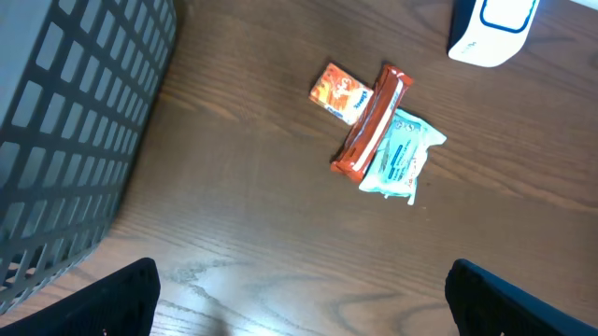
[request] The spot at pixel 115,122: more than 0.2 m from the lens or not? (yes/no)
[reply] Yes.
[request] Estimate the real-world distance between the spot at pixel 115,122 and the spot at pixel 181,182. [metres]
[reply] 0.136 m.
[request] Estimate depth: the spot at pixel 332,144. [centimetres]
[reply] 43.9 cm.
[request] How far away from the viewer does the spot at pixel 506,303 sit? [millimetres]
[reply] 69 mm.
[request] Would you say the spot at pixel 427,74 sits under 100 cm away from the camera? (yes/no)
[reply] Yes.
